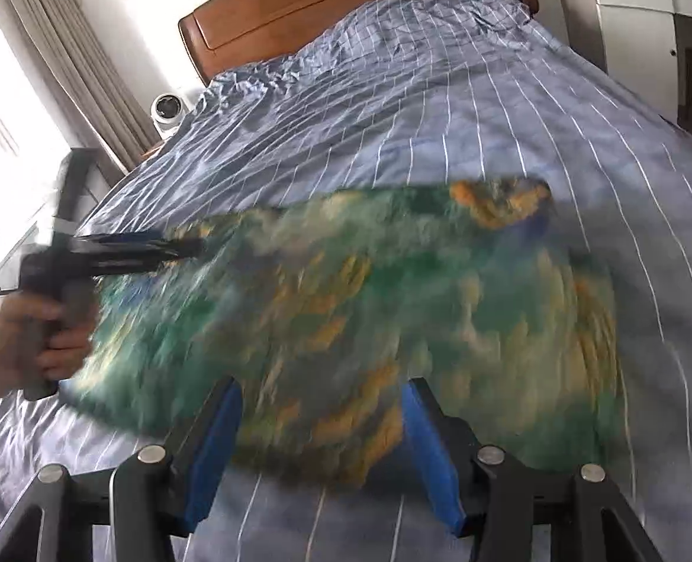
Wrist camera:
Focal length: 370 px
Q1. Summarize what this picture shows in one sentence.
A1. A green and yellow patterned cloth item lies on a bed with striped greyish-blue bedding, with an open gripper in front and a hand holding a black device at the left.

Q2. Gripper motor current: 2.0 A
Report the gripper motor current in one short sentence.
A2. The gripper motor current is 2.0 A.

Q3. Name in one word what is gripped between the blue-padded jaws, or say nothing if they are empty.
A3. Nothing

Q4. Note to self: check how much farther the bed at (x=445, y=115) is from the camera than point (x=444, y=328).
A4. 14.3 inches

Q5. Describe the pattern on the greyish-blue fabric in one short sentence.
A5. It has thin, pale stripes.

